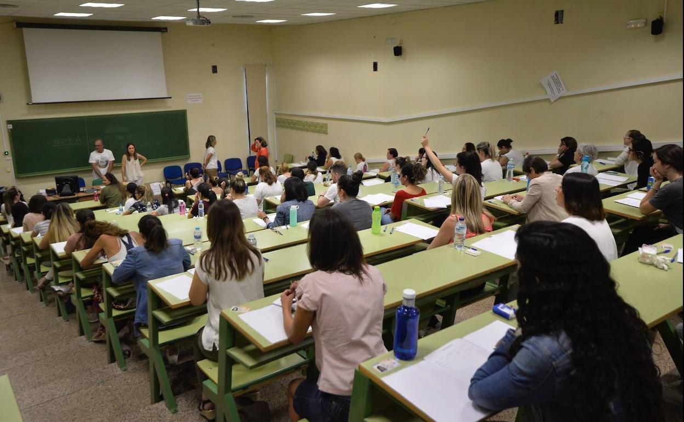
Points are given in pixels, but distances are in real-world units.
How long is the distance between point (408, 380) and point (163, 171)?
10377mm

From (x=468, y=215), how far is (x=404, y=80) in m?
6.10

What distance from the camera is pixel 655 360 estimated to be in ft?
12.3

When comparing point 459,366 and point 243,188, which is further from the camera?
point 243,188

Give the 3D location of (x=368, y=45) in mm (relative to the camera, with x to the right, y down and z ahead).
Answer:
(517, -3217, 10023)

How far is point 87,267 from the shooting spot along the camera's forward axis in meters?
4.48

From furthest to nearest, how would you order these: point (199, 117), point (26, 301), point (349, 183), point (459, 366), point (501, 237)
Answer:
1. point (199, 117)
2. point (26, 301)
3. point (349, 183)
4. point (501, 237)
5. point (459, 366)

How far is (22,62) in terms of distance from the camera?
9469mm

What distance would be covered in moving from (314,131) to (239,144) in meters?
1.96

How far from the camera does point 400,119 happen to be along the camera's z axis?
9.77m

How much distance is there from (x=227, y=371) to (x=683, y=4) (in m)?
6.94

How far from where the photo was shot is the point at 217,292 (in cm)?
307

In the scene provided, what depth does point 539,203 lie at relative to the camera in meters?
4.88

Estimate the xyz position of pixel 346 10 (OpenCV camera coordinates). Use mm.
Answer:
(79, -3392, 8695)

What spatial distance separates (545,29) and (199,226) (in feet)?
19.4

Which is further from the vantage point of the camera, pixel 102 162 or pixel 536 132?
pixel 102 162

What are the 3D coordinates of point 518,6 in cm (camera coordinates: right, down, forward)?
(272, -315, 793)

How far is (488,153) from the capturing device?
274 inches

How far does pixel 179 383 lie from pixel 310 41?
8975 mm

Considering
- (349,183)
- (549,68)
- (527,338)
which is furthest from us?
(549,68)

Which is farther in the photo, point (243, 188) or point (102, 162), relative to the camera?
point (102, 162)

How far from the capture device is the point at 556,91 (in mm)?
7848

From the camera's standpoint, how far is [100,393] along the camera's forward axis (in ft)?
12.4
